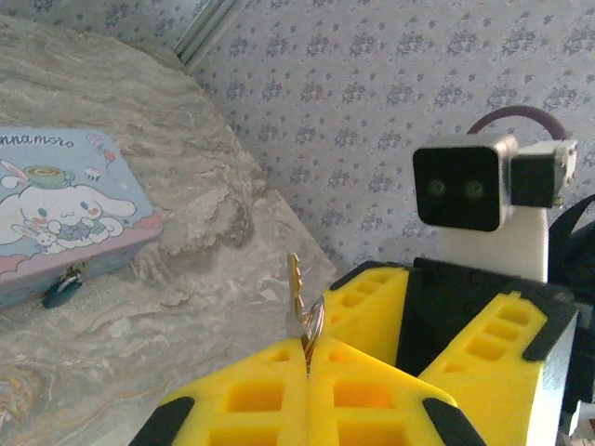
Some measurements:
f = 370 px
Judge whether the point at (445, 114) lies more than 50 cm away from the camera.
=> Yes.
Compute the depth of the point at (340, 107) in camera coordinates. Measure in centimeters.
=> Maybe 72.7 cm.
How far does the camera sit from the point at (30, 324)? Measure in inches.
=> Somewhere near 11.8 in.
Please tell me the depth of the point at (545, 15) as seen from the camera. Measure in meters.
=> Its depth is about 0.574 m.
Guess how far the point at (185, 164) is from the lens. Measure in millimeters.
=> 570 mm from the camera.
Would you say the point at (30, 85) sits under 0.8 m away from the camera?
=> Yes.
